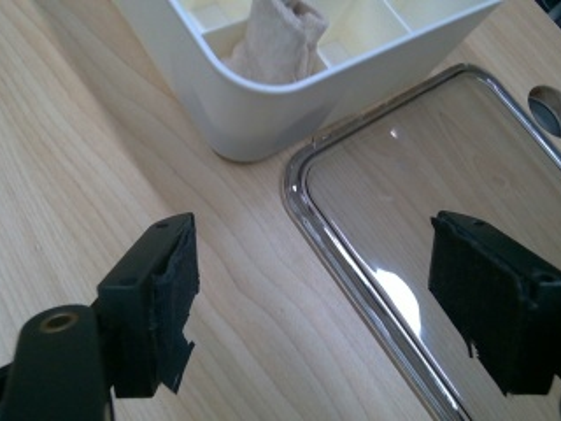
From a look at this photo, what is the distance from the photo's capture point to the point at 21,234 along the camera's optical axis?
0.583 ft

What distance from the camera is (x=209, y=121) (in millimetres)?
185

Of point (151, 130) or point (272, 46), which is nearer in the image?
point (272, 46)

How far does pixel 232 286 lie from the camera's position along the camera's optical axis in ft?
0.63

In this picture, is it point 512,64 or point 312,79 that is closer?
point 312,79

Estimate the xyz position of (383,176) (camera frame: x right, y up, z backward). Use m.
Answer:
(0.064, 0.021, -0.237)

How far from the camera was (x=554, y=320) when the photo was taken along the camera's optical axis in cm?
6.5

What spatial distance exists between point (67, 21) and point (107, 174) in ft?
0.33

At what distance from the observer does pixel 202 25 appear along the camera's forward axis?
9.50 inches

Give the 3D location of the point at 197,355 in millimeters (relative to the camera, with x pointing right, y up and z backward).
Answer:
(-39, -68, -179)

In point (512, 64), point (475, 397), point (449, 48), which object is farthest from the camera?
point (512, 64)

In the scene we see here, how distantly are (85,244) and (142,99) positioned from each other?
0.09 metres

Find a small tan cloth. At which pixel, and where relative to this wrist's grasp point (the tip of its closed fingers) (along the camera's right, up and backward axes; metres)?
[276, 39], offset (-0.011, 0.085, -0.062)

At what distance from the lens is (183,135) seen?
215mm

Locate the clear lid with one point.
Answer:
[367, 290]

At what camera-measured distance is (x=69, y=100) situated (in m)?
0.21

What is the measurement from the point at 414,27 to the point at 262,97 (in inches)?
7.33

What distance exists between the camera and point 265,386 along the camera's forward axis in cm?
18.1

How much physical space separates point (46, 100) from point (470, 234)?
21.5 centimetres
